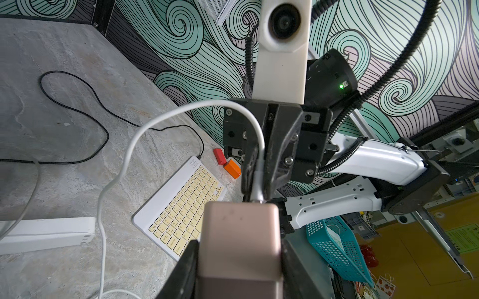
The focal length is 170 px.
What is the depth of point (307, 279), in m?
0.07
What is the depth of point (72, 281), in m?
0.23
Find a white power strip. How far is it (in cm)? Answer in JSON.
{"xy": [47, 232], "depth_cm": 21.2}
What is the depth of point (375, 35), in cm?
46.6
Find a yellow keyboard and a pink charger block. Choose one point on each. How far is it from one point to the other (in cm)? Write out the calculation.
Yellow keyboard: pixel (183, 207), depth ≈ 40.3 cm
Pink charger block: pixel (239, 241), depth ≈ 8.6 cm
Offset across the image ≈ 15.1 cm
Depth offset = 40.3 - 8.6 = 31.7 cm
Distance = √(offset across the image² + depth offset²) = √(15.1² + 31.7²) = 35.1 cm
